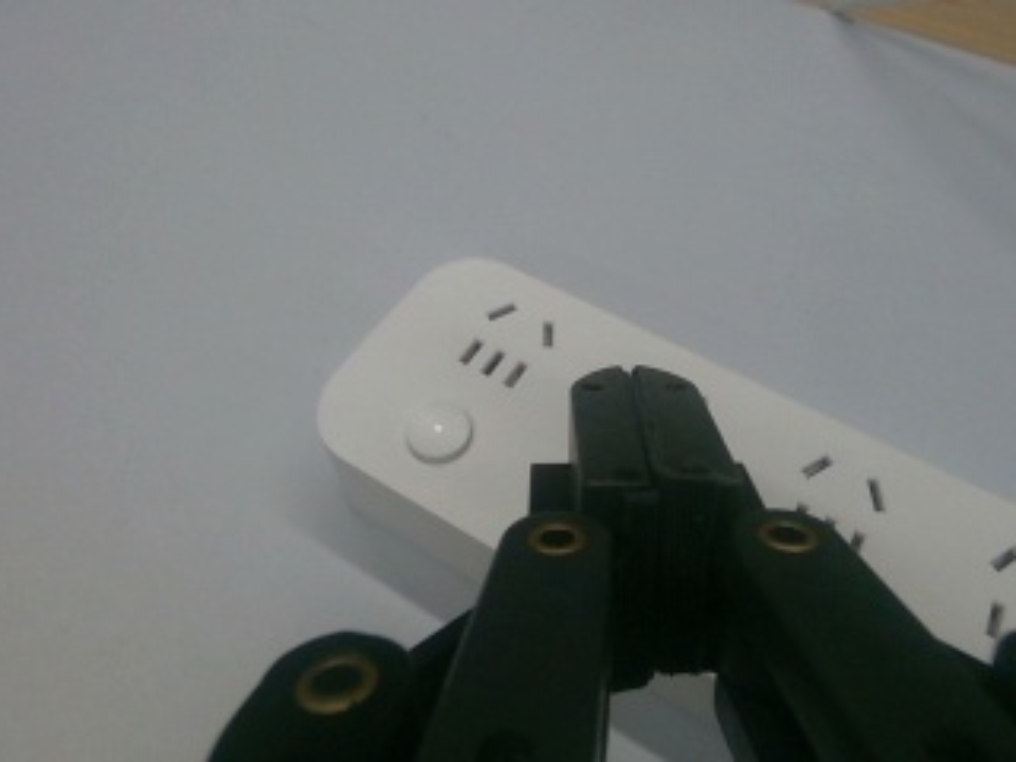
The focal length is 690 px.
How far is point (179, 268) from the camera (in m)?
0.222
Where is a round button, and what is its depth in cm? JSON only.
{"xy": [442, 423], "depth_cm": 15.7}
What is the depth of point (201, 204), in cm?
23.7
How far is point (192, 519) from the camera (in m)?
0.177
